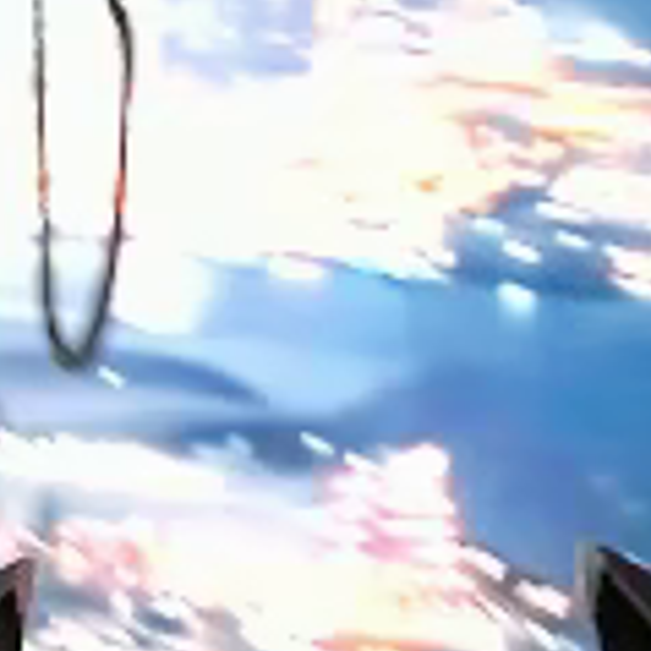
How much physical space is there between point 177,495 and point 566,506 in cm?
8.8

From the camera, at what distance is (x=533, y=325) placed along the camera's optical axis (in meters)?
0.283

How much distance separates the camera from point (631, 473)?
0.281m

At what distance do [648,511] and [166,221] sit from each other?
0.124 meters

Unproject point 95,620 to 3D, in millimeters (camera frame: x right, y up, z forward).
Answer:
(-55, -71, 310)

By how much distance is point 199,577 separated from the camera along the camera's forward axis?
303 millimetres

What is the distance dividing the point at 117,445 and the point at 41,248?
0.050m

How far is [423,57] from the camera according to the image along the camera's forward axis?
11.25 inches

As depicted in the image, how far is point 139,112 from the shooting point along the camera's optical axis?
30.0 centimetres

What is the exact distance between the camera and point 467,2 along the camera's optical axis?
28.3 centimetres

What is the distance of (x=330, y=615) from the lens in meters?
0.297

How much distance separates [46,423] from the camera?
12.18 inches

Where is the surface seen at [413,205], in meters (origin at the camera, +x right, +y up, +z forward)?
(0.019, 0.026, 0.287)

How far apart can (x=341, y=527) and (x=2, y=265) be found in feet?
0.331

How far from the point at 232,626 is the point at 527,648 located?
0.222 ft

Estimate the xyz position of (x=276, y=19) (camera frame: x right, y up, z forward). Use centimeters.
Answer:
(-1.1, 6.7, 29.2)

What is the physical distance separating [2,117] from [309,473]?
10.9 cm

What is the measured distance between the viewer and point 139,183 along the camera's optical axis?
11.85 inches
